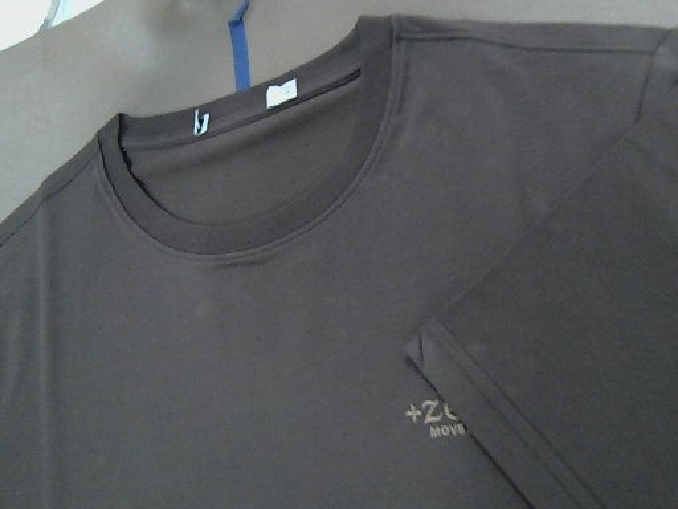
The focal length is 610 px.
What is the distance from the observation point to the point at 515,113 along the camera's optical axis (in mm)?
292

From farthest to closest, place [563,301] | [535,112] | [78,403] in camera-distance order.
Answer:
[78,403] → [535,112] → [563,301]

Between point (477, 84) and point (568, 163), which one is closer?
point (568, 163)

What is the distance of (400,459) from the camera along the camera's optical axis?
27.9 cm

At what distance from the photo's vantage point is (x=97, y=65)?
0.417 m

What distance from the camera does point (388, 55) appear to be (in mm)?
327

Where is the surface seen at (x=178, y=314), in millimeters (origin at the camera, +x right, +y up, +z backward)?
(-90, -34, -347)

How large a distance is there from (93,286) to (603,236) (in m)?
0.288

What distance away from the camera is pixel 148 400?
1.121 ft

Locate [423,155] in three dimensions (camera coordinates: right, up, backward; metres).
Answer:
(0.042, 0.050, -0.307)

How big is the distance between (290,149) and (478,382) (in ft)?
0.529

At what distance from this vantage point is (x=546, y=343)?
0.263 m

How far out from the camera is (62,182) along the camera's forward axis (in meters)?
0.406

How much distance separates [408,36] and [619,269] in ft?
0.532

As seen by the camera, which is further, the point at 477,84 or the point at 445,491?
the point at 477,84

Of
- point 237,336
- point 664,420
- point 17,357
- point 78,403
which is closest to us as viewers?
point 664,420

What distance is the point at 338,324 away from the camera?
30.6cm

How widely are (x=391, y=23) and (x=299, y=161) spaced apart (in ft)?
0.293

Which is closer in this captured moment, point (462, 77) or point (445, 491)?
point (445, 491)

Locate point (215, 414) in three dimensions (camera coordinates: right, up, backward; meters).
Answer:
(-0.064, -0.083, -0.323)

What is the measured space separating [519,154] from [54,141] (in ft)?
1.007

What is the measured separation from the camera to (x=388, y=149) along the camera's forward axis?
316 millimetres

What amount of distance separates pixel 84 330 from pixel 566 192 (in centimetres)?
28.3
